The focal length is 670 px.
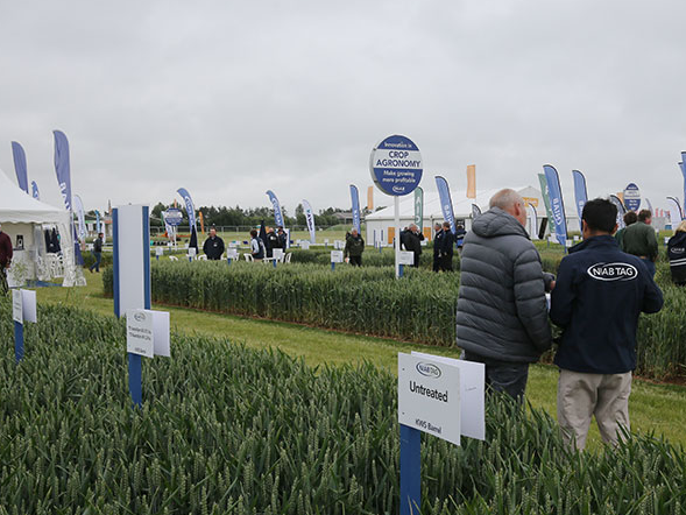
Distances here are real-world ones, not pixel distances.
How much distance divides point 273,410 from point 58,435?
3.17ft

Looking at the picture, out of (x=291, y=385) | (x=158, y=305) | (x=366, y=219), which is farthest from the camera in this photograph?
(x=366, y=219)

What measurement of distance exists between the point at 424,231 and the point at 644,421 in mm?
32829

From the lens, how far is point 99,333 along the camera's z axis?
593 cm

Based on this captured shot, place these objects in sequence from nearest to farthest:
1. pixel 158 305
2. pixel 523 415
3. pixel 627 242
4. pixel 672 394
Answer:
pixel 523 415
pixel 672 394
pixel 627 242
pixel 158 305

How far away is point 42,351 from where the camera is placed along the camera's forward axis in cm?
505

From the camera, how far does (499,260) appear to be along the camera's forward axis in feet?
12.9

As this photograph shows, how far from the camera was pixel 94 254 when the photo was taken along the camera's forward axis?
25.6 m

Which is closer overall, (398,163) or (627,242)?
(627,242)

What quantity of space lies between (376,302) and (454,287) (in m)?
1.18

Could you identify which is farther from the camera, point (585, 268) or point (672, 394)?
point (672, 394)

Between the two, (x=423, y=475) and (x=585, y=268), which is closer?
(x=423, y=475)

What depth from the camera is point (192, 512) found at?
7.38 ft

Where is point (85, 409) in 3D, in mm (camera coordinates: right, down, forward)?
(-1213, 721, 3267)

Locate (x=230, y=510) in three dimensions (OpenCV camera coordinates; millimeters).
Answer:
(-359, 811, 2164)

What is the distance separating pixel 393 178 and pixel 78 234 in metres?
22.3

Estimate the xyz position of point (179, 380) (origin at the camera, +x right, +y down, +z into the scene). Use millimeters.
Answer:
(-1007, 765, 4243)

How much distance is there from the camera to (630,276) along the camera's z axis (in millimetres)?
3659

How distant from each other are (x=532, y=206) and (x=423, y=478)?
37593 mm

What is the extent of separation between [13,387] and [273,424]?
1.75 meters

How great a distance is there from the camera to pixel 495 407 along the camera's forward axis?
3286mm

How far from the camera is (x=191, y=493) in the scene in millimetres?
2303

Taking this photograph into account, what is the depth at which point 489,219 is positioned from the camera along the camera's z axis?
13.0 feet
